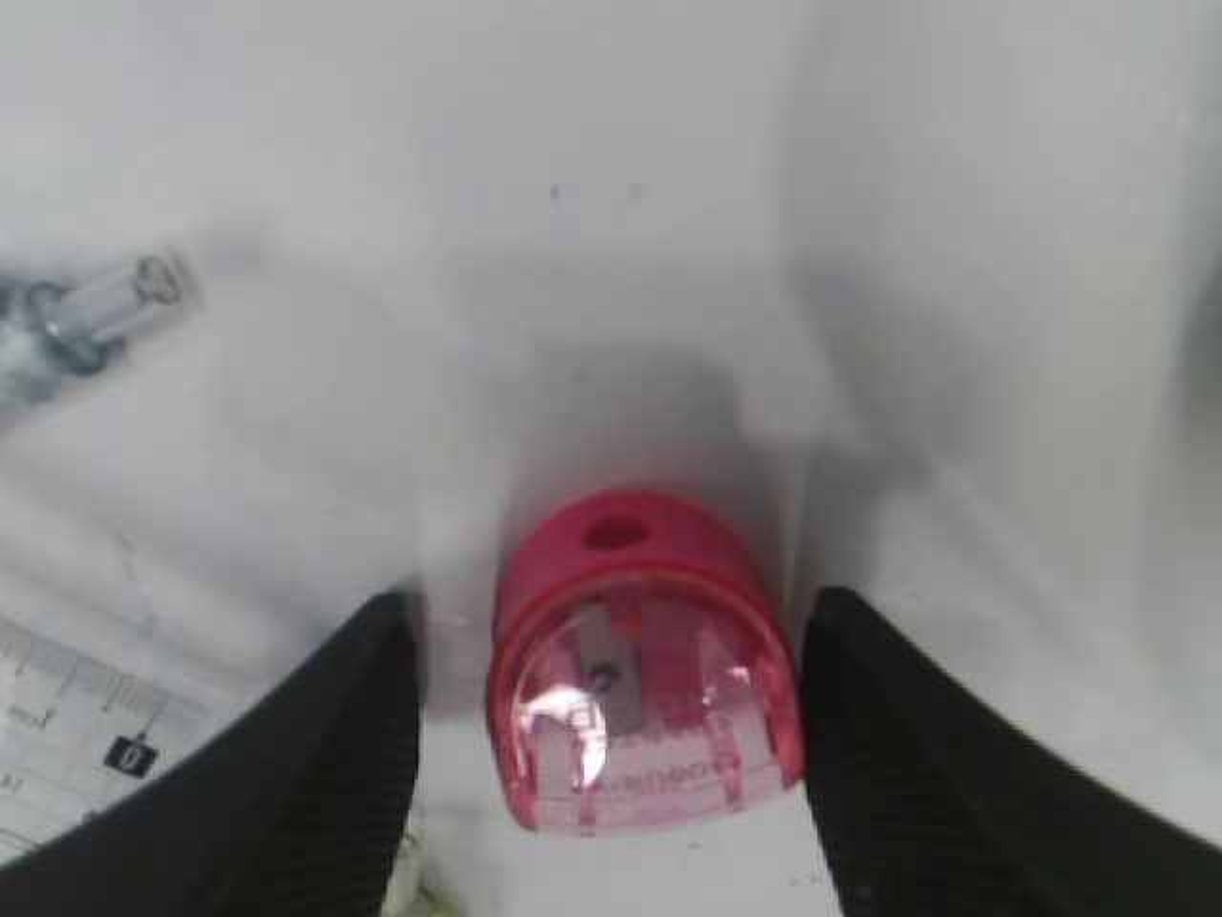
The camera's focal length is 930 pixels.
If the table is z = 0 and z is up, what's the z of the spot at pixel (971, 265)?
Around 0.0 cm.
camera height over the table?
Around 10.3 cm.
